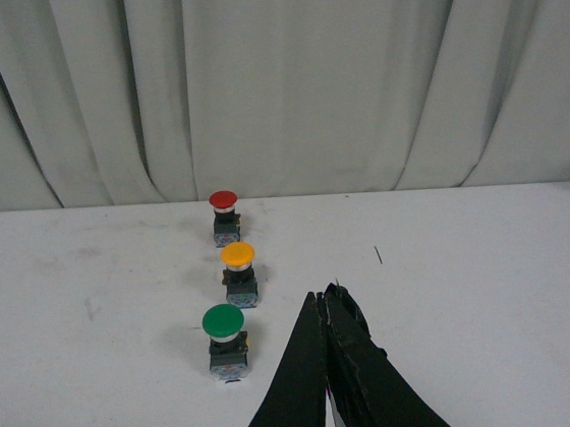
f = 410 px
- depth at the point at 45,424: 0.36 m
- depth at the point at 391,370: 0.07 m
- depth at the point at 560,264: 0.54 m
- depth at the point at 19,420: 0.37 m
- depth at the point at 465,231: 0.61 m
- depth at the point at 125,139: 0.58 m
